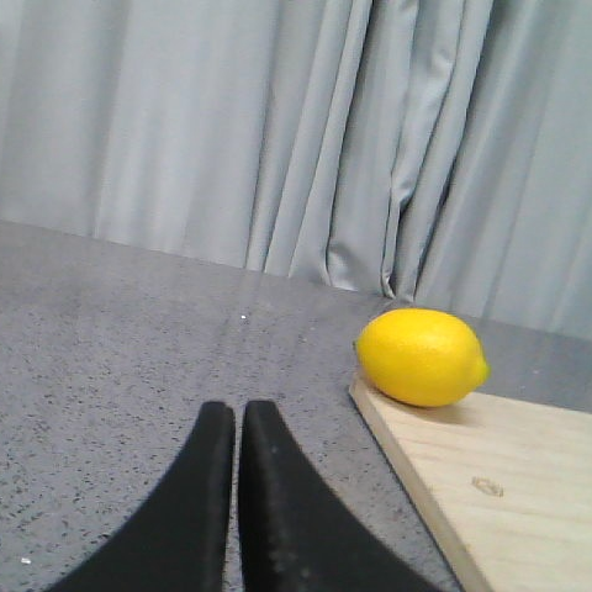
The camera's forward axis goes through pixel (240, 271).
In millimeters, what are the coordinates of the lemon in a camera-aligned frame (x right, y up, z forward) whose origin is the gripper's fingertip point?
(119, -22, 287)
